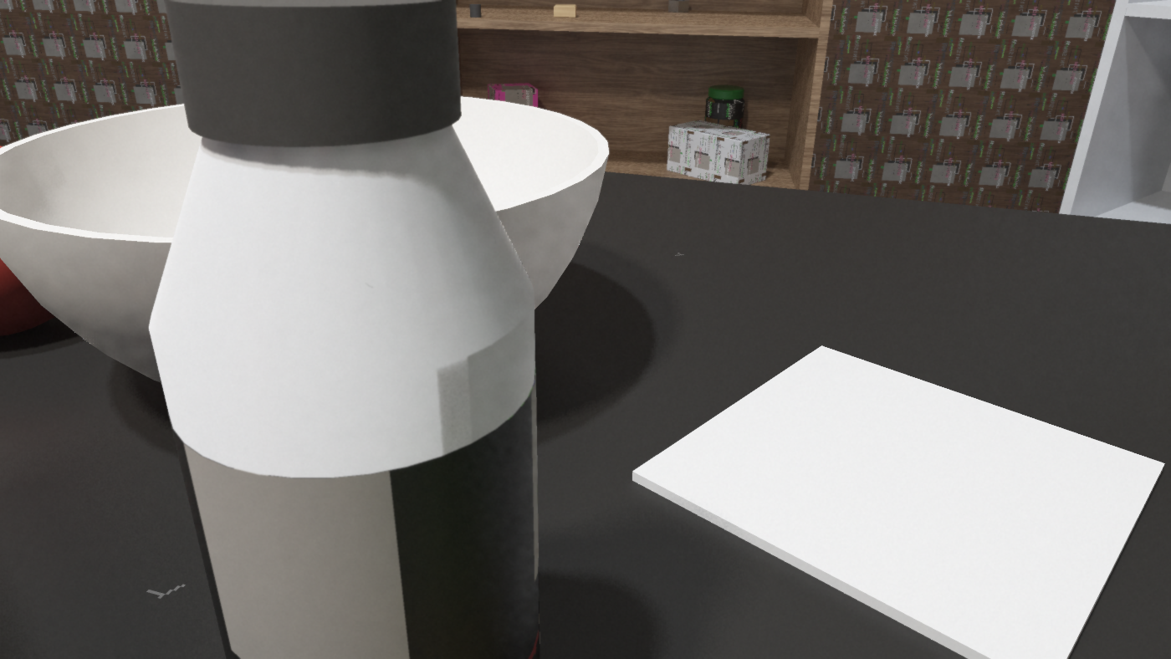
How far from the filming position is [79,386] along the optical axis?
0.800ft

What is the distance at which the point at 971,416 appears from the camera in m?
0.230

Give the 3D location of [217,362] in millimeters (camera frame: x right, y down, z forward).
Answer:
(-38, 3, 86)

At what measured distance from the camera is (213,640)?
0.158 metres

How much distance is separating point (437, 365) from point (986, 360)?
229 millimetres

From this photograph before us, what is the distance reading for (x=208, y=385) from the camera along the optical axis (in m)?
0.087

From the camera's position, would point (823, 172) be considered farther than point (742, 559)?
Yes

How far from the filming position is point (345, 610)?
98mm

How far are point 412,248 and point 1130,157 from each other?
46.95 inches

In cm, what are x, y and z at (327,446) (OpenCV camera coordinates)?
(-2.7, 1.2, 8.8)

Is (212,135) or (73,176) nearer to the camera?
(212,135)

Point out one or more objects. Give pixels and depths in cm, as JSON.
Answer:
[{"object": "tile", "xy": [917, 502], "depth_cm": 19.5}]

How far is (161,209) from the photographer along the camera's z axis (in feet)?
0.915

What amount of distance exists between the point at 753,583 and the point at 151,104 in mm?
3882

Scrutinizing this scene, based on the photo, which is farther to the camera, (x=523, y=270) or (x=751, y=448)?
(x=751, y=448)

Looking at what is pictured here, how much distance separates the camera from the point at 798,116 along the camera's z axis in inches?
50.91

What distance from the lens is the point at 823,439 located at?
219mm

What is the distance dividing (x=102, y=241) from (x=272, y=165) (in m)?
0.103
